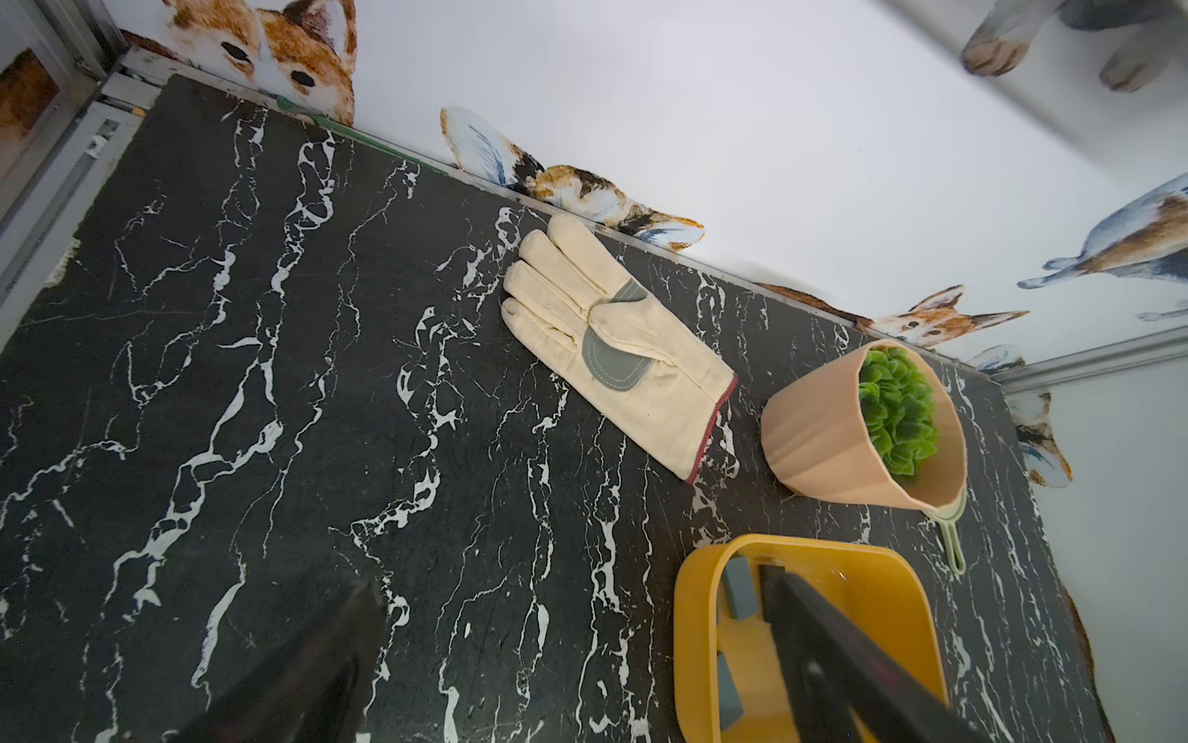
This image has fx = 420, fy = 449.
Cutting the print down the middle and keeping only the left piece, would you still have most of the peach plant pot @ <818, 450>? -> no
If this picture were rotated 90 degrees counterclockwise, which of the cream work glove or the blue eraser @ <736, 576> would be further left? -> the cream work glove
